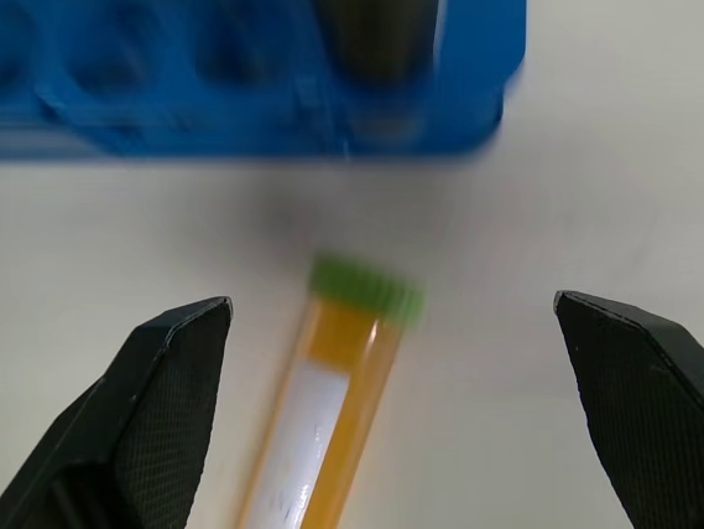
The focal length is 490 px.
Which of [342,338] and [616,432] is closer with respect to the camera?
[616,432]

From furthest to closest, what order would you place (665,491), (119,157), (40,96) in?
(119,157), (40,96), (665,491)

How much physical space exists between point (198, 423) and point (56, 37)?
0.12 metres

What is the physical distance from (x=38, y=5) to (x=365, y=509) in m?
0.17

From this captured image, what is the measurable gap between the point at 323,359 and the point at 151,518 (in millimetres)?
84

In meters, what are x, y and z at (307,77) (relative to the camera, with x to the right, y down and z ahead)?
(-0.011, -0.046, 0.121)

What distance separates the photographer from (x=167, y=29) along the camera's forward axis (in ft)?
0.42

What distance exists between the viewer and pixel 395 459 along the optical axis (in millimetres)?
146

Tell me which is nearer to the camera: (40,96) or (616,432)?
(616,432)

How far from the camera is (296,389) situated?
14.8 cm

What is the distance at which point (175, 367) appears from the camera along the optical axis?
7.2cm

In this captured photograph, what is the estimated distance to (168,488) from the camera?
68mm

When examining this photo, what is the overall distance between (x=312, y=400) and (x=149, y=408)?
8.5 centimetres

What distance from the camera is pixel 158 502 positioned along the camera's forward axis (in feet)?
0.21

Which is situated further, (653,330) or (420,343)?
(420,343)

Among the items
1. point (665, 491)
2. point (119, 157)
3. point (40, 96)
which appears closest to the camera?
point (665, 491)

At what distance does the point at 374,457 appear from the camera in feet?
0.48

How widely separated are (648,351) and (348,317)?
0.09 m

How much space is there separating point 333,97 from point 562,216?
0.251 ft

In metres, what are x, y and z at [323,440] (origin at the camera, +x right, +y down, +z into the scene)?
(-0.008, 0.052, 0.143)

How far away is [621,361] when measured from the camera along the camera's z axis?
78mm

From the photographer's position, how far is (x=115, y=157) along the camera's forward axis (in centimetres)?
17.0

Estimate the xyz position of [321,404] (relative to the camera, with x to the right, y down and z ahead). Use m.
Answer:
(-0.009, 0.041, 0.144)
